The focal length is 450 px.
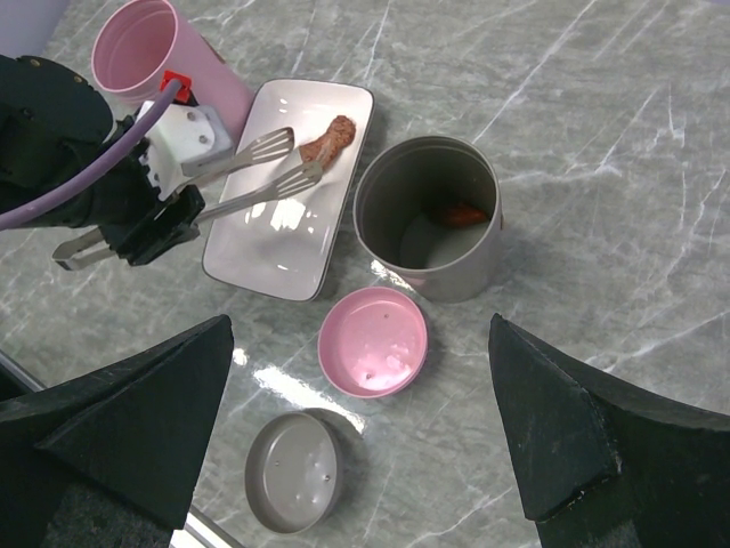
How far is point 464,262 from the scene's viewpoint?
31.1cm

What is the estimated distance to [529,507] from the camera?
0.109 metres

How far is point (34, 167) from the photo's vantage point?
10.19 inches

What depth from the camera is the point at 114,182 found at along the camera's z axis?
33.1 cm

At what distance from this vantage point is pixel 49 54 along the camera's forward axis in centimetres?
71.5

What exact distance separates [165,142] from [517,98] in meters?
0.354

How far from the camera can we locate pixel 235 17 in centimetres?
61.5

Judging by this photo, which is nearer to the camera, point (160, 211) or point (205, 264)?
point (160, 211)

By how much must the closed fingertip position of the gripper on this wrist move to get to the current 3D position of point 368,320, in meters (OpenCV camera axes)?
(0.000, 0.032, 0.320)

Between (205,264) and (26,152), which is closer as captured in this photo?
(26,152)

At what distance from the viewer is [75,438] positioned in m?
0.073

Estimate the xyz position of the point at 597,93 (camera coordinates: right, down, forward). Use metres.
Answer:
(0.229, -0.183, 0.454)

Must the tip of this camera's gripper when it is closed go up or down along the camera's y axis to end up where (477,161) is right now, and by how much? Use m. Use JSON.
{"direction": "up", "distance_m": 0.100}

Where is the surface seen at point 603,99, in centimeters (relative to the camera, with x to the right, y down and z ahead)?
(23.4, -17.4, 45.1)

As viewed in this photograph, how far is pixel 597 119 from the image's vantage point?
0.449 meters

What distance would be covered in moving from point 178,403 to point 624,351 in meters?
0.403

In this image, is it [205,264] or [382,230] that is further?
[205,264]

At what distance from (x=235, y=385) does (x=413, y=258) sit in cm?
24.6

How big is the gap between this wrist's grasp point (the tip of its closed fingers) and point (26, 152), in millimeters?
232

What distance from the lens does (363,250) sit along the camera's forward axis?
0.493 meters

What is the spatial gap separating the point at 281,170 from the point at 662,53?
0.415m

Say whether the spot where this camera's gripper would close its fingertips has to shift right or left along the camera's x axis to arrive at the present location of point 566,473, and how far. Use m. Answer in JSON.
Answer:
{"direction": "right", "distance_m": 0.044}

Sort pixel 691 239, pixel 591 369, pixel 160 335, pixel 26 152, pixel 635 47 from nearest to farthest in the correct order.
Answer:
pixel 591 369 → pixel 26 152 → pixel 691 239 → pixel 635 47 → pixel 160 335

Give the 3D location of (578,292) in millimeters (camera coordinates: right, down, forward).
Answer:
(194, 20, 423)

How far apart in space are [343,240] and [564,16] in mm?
340

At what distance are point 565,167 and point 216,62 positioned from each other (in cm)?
38.6

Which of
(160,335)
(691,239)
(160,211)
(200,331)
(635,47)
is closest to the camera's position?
(200,331)
